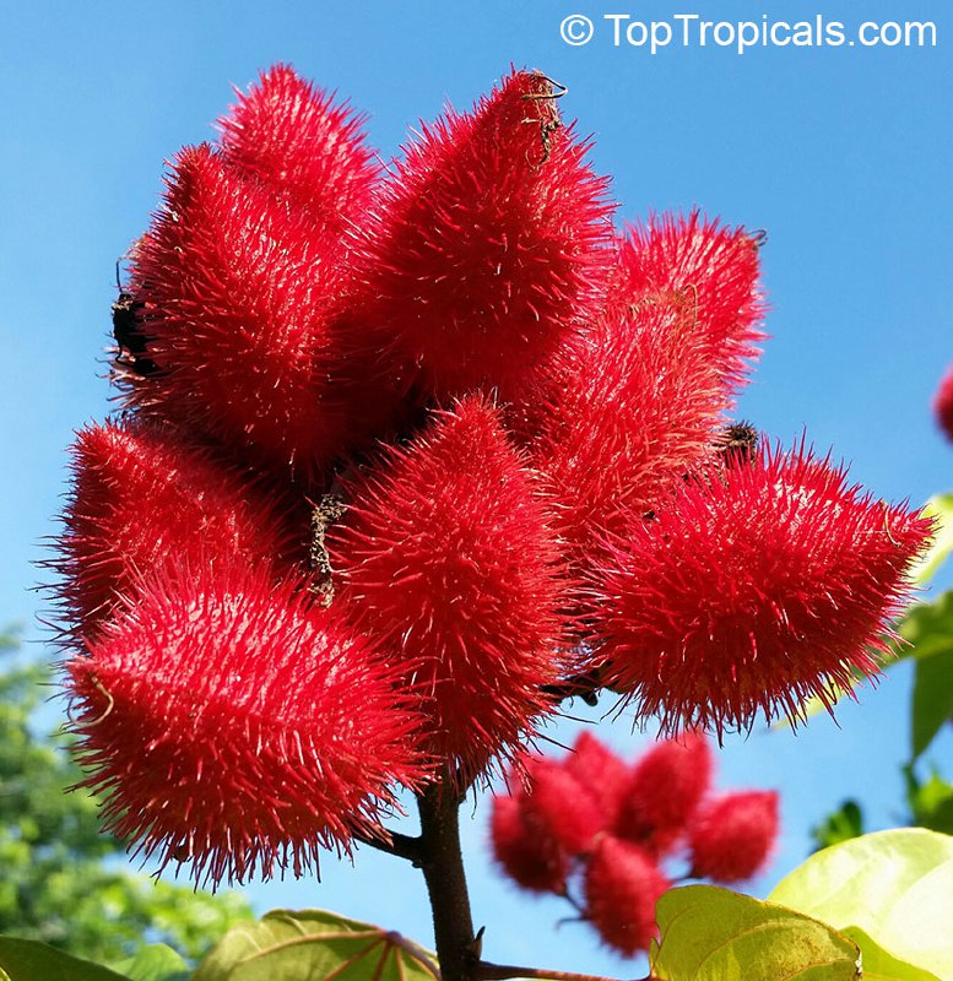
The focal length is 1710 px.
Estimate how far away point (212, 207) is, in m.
0.245
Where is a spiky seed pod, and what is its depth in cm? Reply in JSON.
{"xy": [456, 581], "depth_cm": 22.9}
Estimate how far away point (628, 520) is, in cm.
24.6
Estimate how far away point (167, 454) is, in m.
0.241
